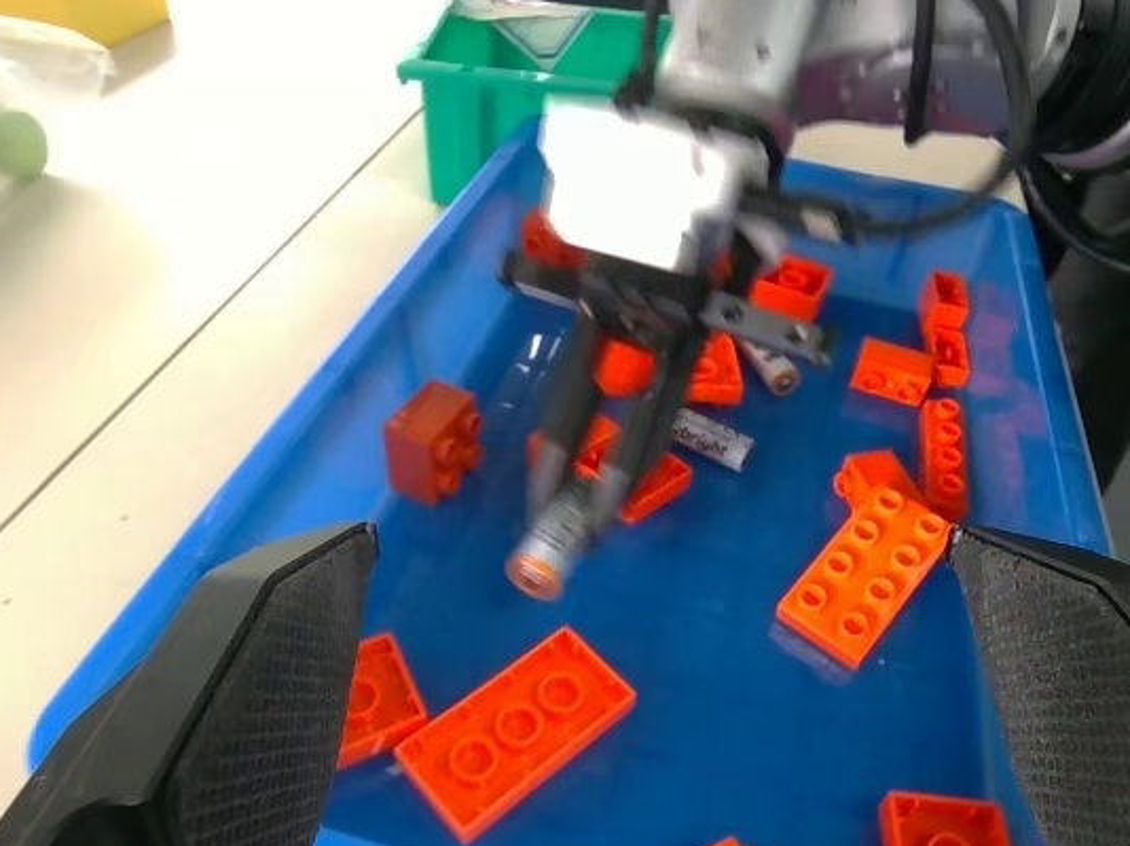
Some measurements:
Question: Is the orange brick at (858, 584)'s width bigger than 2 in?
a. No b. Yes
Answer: a

